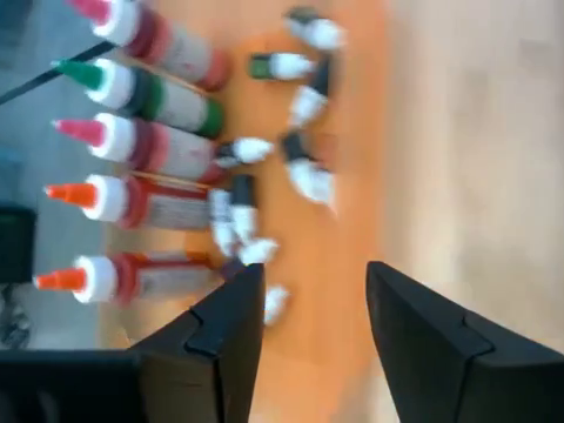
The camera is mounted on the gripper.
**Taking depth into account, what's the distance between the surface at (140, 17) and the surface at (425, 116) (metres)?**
~0.186 m.

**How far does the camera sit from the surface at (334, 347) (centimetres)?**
~23.2 cm.

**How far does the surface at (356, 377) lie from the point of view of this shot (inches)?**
~8.8 in.

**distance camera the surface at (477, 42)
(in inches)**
~7.9 in.

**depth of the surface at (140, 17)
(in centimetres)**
~24.1 cm.

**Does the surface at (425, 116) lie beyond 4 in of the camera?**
Yes.

